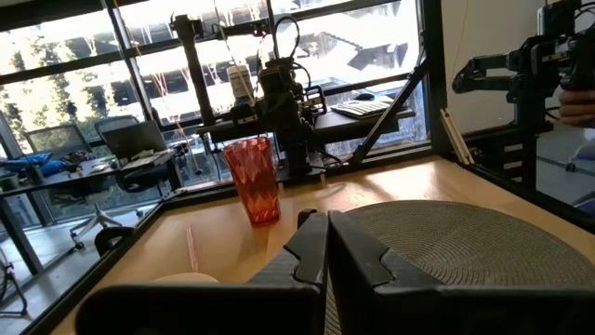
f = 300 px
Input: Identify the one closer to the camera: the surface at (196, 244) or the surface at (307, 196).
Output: the surface at (196, 244)
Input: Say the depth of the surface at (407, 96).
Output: 2.3 feet
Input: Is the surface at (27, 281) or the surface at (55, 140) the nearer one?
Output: the surface at (27, 281)
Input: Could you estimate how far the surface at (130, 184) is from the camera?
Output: 8.2 feet
